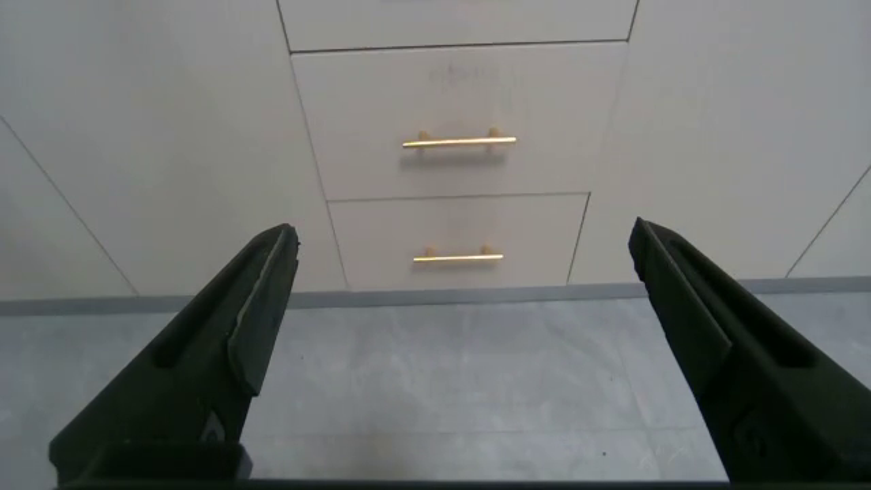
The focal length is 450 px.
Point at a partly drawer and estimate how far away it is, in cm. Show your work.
Position in the image: (328, 25)
Opposite edges: (286, 25), (630, 25)
Size in the image = 630 - 286 = 344 px
Real size ≈ 41.2 cm
Depth = focal length * real size / size in the image = 450 * 41.2 / 344 = 53.9 cm
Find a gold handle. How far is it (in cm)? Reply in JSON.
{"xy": [494, 138], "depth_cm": 63.5}
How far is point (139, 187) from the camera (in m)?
0.681
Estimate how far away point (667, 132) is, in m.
0.646
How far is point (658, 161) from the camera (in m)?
0.684
